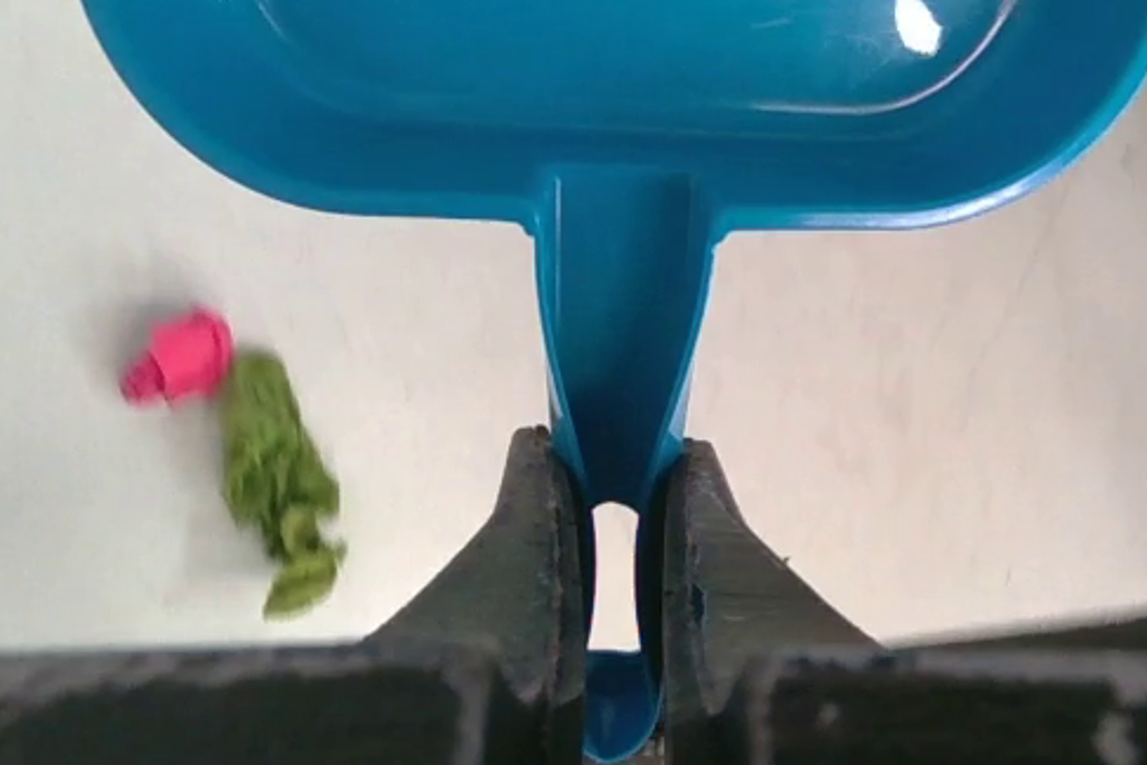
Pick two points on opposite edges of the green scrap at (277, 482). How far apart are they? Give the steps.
Physical span: about 9.3 cm
Edge pixels: (235, 355), (317, 601)
Span in pixels = sqrt((317 - 235)^2 + (601 - 355)^2) = 259 px
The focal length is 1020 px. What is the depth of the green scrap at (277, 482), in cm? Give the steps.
Distance = focal length * physical span / span in pixels = 1020 * 9.3 / 259 = 36.6 cm
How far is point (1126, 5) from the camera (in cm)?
11.2
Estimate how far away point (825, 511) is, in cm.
46.0
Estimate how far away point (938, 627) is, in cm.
47.6
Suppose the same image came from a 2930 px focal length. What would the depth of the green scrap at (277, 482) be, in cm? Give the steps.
Distance = focal length * physical span / span in pixels = 2930 * 9.3 / 259 = 105.2 cm
